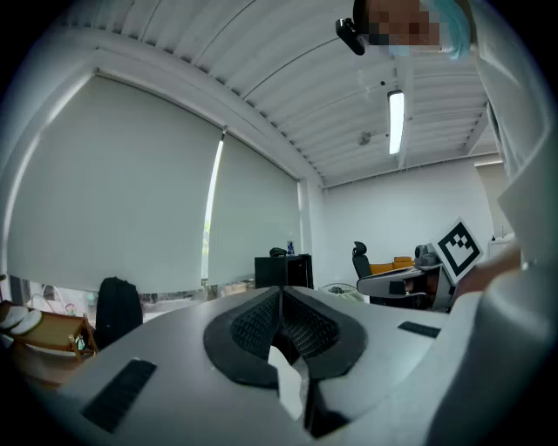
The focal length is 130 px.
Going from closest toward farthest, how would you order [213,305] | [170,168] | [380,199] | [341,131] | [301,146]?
1. [213,305]
2. [170,168]
3. [341,131]
4. [301,146]
5. [380,199]

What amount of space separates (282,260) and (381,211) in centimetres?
280.2

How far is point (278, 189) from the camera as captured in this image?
2141mm

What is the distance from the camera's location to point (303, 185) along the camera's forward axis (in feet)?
8.814

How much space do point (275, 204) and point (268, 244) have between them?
642mm

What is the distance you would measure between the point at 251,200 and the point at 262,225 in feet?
1.150

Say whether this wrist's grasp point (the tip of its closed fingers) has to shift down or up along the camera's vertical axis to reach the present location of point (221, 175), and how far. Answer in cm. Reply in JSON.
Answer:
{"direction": "up", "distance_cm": 55.7}

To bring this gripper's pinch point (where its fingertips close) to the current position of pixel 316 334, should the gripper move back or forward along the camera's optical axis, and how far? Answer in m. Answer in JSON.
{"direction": "back", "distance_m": 0.046}

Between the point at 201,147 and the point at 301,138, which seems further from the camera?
the point at 301,138

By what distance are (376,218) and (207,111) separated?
357.3 centimetres

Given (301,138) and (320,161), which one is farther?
(320,161)

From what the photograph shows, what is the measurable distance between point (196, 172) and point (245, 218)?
0.719 metres

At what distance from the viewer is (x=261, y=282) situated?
3.601 ft

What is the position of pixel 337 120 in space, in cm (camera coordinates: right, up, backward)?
(89.1, 152.8, -159.1)

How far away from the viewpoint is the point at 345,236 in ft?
9.589

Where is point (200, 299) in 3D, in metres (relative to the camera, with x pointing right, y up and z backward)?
(-0.792, -0.794, -1.104)

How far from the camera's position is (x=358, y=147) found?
2095mm

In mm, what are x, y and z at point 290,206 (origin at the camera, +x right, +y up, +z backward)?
(217, 283, -2358)

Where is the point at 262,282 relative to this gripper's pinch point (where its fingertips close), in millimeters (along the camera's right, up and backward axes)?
(-149, -491, -984)

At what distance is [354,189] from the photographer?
9.811 feet

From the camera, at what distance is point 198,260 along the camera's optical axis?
1.023 metres

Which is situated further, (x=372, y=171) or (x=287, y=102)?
(x=372, y=171)

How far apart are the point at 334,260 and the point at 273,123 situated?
308.7cm

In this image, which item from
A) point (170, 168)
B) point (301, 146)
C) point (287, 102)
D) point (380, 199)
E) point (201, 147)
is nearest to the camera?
point (170, 168)

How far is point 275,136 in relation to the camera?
6.008ft

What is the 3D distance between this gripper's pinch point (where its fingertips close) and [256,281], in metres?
1.160

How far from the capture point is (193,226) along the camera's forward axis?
103.6cm
